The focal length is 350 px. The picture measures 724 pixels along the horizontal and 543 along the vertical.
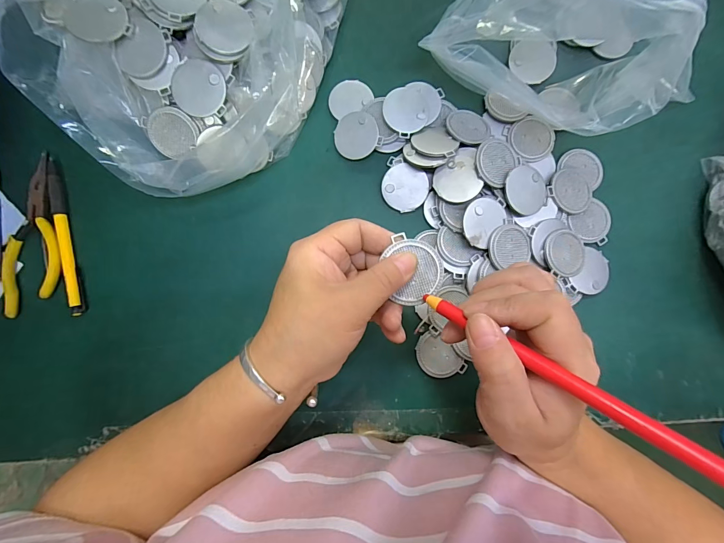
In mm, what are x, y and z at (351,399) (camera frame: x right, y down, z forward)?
(-9, 110, 303)

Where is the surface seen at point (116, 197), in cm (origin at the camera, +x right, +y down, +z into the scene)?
(-21.8, -6.5, 31.2)

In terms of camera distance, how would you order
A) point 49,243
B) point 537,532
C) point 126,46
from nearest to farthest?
point 537,532, point 126,46, point 49,243

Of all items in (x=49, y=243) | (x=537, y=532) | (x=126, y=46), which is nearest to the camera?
(x=537, y=532)

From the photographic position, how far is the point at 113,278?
1.019 ft

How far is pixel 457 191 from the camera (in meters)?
0.29

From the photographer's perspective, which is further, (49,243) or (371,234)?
(49,243)

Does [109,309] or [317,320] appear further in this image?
[109,309]

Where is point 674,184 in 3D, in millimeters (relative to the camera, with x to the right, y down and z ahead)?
(286, -80, 322)

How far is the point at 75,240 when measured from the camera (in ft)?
1.02

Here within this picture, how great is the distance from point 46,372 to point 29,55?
25.5 centimetres

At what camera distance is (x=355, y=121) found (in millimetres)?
312

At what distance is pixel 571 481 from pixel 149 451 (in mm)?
248

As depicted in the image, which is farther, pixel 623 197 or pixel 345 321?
pixel 623 197

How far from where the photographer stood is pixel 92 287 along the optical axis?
309mm

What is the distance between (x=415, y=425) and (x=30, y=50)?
1.384ft

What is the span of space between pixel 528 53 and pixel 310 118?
209 mm

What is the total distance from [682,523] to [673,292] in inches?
7.34

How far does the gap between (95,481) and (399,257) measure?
22.0 centimetres

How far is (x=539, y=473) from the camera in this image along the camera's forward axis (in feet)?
0.69

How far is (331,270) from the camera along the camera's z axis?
0.20 metres

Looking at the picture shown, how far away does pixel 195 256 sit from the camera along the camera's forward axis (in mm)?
314

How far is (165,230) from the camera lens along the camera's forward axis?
315 millimetres
